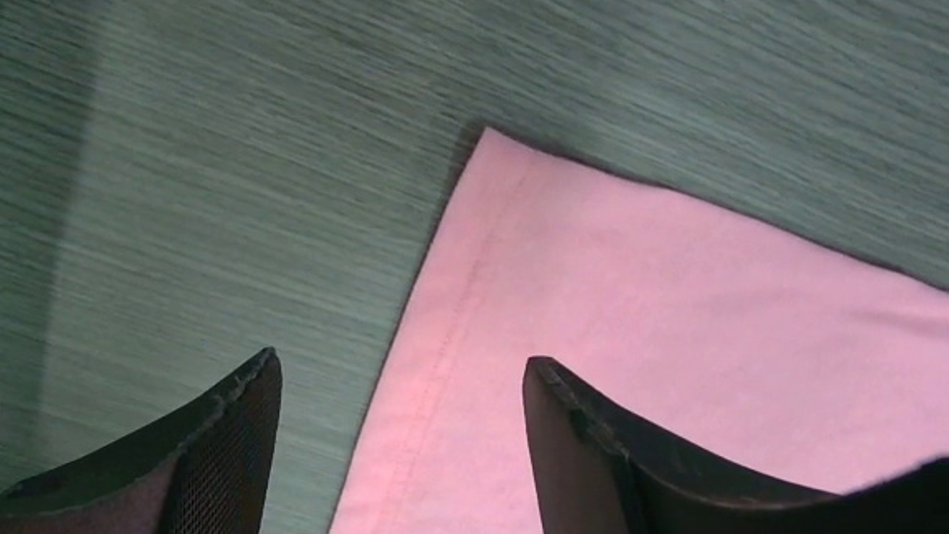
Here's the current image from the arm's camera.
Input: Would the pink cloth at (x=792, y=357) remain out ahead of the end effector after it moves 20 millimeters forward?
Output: yes
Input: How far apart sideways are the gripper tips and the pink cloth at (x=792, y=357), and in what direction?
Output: 134 millimeters to the right
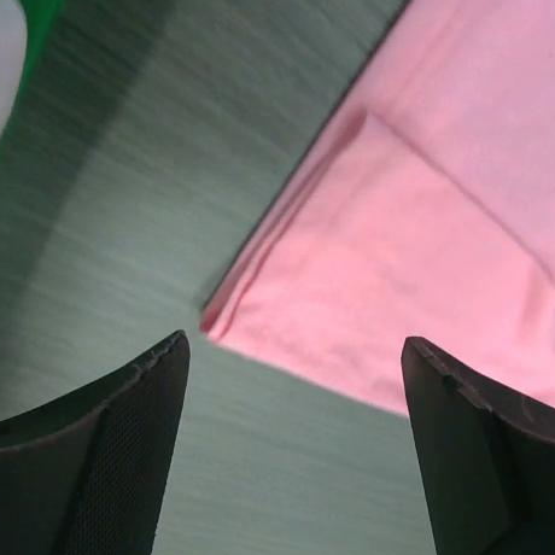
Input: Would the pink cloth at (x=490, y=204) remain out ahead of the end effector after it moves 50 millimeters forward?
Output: yes
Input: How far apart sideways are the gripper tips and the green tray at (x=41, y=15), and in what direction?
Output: 74 millimeters to the left
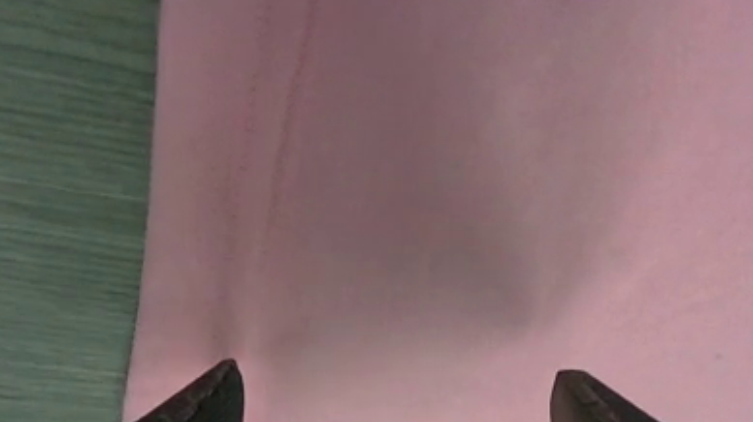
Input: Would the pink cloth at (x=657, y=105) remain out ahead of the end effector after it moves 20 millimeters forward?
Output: yes
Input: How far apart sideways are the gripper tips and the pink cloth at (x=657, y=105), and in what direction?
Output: 49 millimeters to the right
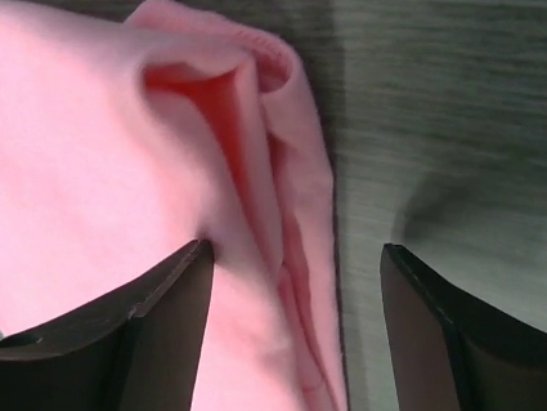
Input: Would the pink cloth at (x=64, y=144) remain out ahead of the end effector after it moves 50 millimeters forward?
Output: no
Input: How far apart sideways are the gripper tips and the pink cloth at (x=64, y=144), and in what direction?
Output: 76 millimeters to the left
